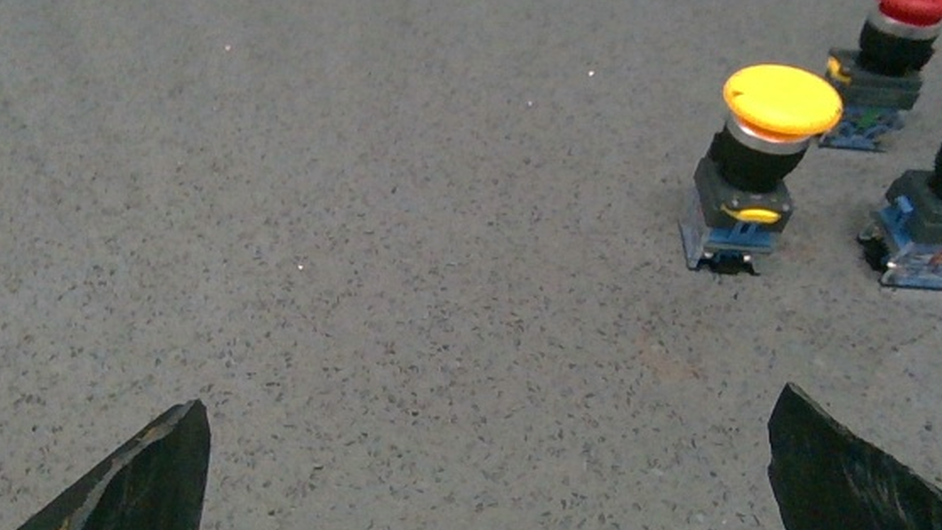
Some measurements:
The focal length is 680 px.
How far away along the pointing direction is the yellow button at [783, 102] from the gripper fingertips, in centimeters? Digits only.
14.8
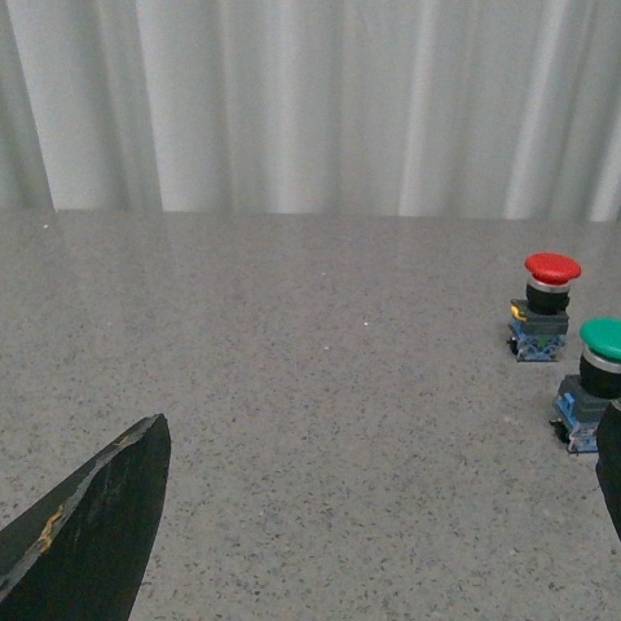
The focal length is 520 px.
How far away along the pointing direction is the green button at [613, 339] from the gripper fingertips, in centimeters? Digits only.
15.9
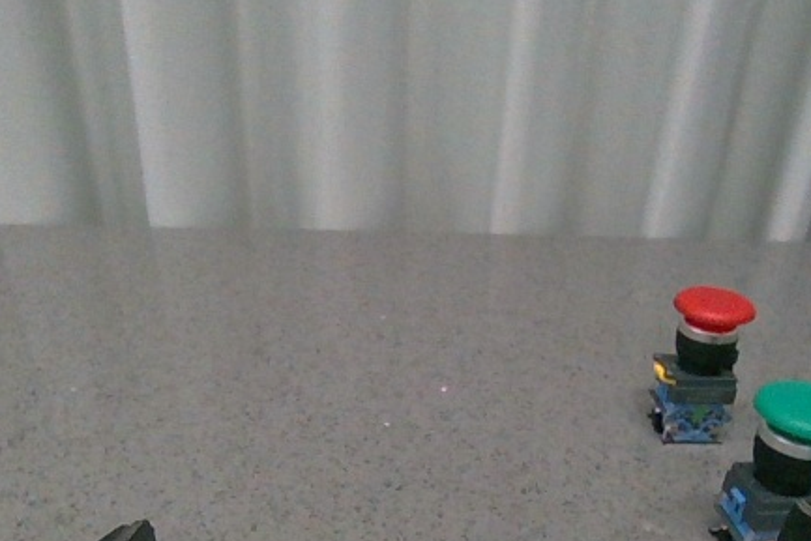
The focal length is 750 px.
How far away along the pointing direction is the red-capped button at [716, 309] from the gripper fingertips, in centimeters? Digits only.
24.9
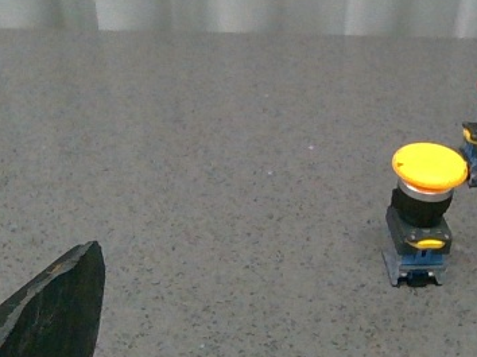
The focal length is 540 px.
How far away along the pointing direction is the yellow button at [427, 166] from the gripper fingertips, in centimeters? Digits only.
15.2
